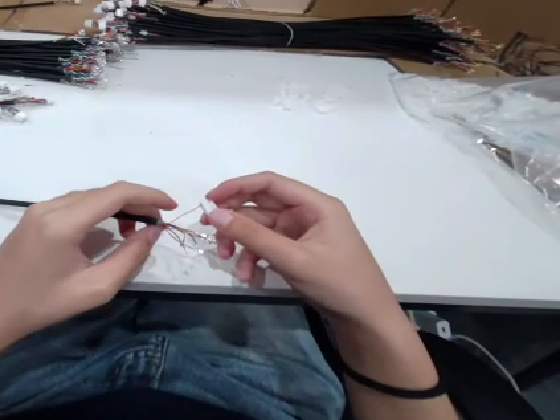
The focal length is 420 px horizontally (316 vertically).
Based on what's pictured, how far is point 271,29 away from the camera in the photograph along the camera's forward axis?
53.2 centimetres

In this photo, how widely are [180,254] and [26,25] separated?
0.47 meters

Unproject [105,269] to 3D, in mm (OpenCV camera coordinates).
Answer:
(-88, 41, 209)

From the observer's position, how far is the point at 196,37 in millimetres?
499

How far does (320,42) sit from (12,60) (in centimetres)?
41.1

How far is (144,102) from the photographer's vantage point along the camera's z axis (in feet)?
1.27

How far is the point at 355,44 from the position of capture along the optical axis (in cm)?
58.9

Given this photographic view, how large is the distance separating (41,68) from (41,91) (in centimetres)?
4.8

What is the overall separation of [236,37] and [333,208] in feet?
1.33

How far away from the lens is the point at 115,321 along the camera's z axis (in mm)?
364

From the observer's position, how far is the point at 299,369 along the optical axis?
0.40 meters

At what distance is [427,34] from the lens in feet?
2.04

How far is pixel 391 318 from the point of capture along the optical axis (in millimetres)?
257

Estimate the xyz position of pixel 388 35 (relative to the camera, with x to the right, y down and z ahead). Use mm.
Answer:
(148, -319, 592)

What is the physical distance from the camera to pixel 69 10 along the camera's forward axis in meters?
0.49

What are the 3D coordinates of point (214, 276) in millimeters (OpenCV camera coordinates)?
(-42, 54, 275)

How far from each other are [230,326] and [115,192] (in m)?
0.23
